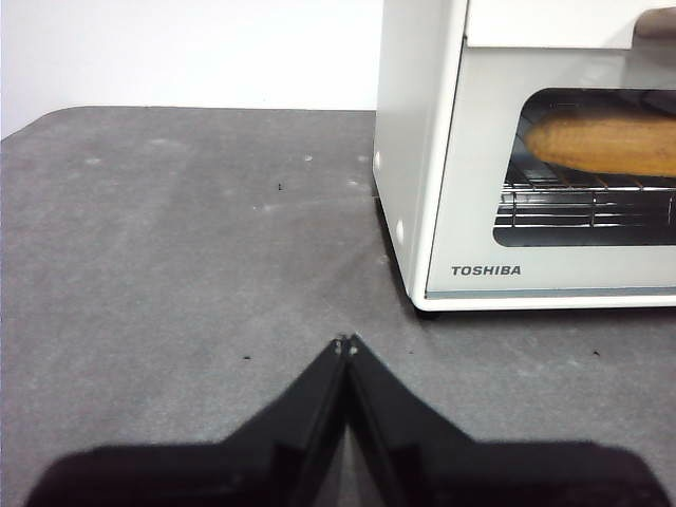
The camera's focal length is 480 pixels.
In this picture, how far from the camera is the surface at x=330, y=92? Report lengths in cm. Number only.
71.4
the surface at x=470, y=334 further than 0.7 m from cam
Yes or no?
No.
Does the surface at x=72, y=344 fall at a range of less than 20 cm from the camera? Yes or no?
No.
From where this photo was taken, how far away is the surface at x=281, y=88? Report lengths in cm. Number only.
70.7
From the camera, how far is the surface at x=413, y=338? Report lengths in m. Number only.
0.305
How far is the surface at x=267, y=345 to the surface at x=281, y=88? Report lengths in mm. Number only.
512
